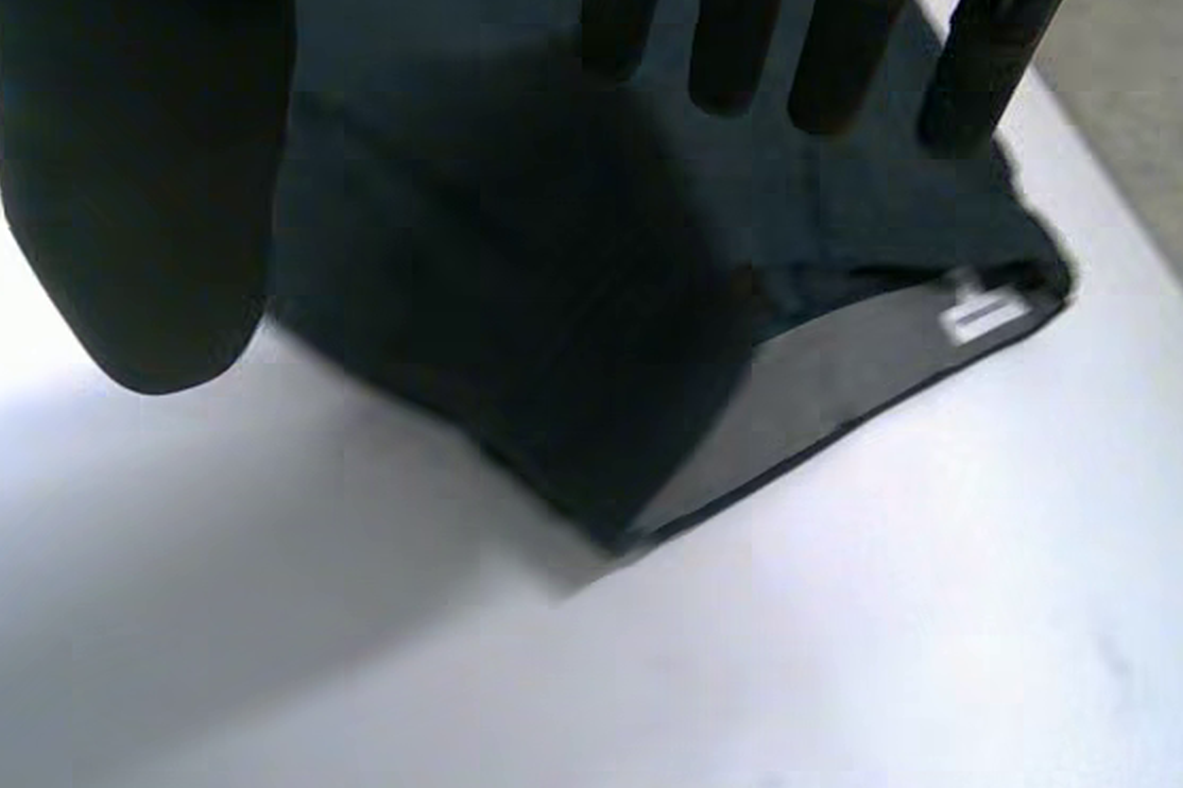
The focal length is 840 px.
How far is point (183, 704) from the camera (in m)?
0.161
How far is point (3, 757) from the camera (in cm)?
14.4
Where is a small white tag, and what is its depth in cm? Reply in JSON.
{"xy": [982, 313], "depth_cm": 39.7}
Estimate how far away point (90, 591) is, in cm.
16.1
